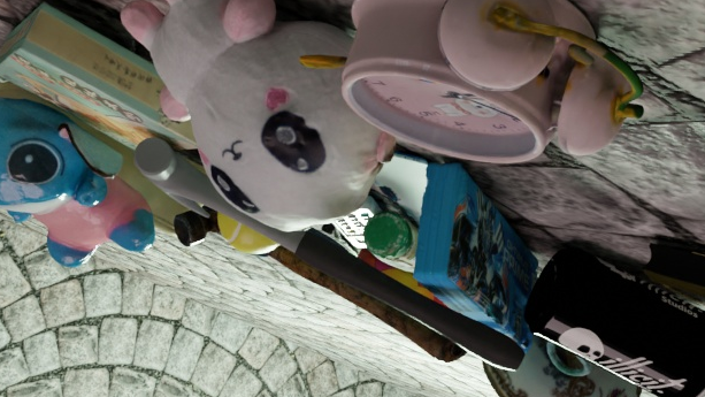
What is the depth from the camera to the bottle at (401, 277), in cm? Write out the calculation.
Edge pixels: (359, 253), (444, 305)
True span across the line of sight: about 11.6 cm
Span in the image = sqrt((444 - 359)^2 + (305 - 253)^2) = 100 px
Focal length: about 1060 px
Distance from the camera = focal length * true span / span in the image = 1060 * 11.6 / 100 = 123.0 cm
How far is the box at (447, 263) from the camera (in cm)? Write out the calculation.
Edge pixels: (385, 165), (531, 339)
True span across the line of sight: about 18.7 cm
Span in the image = sqrt((531 - 385)^2 + (339 - 165)^2) = 227 px
Distance from the camera = focal length * true span / span in the image = 1060 * 18.7 / 227 = 87.3 cm
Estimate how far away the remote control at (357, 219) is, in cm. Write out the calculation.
Edge pixels: (338, 238), (380, 207)
True span across the line of sight: about 5.0 cm
Span in the image = sqrt((380 - 338)^2 + (238 - 207)^2) = 52 px
Distance from the camera = focal length * true span / span in the image = 1060 * 5.0 / 52 = 101.9 cm
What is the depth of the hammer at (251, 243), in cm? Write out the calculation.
Edge pixels: (173, 219), (464, 352)
True span across the line of sight: about 27.9 cm
Span in the image = sqrt((464 - 173)^2 + (352 - 219)^2) = 320 px
Distance from the camera = focal length * true span / span in the image = 1060 * 27.9 / 320 = 92.4 cm
